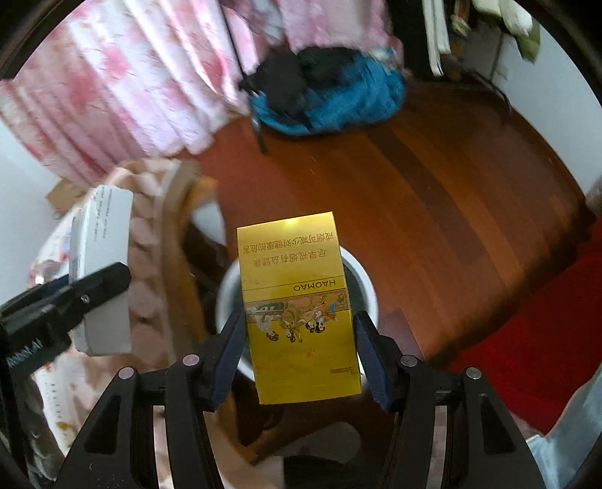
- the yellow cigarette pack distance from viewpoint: 11.6 centimeters.
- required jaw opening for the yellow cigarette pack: 5.4 centimeters.
